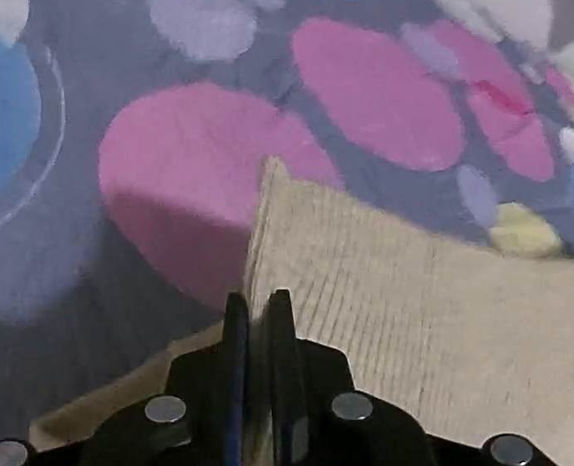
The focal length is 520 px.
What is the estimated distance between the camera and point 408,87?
38.7 cm

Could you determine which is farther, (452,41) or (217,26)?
(452,41)

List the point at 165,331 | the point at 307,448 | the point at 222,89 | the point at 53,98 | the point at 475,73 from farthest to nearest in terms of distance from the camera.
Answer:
the point at 475,73
the point at 222,89
the point at 53,98
the point at 165,331
the point at 307,448

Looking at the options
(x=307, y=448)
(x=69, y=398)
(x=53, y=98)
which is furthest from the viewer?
(x=53, y=98)

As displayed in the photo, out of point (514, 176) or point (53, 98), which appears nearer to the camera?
point (53, 98)

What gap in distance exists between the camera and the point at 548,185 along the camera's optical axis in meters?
0.41

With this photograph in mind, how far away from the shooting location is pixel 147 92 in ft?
0.83

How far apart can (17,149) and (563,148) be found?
49.6cm

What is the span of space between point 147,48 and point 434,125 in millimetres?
217

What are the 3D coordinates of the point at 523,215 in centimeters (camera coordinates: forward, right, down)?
(36.3, 18.1, -0.9)

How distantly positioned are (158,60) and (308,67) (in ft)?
0.36

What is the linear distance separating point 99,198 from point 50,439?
0.10 meters

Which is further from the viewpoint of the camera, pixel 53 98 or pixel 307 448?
pixel 53 98

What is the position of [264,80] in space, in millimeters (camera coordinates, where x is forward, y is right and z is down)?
(302, -13, -93)

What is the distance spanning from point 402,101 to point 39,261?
0.28 meters

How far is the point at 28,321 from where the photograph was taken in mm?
164

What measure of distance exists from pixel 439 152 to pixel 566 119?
0.936 ft

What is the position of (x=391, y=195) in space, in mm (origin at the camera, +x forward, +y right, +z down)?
(299, 62, -22)

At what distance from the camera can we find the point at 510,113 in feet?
1.49

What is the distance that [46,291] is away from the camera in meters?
0.17

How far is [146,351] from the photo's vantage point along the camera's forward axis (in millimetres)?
181

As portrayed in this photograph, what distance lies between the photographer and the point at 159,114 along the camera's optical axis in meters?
0.25

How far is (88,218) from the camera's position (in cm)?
19.9
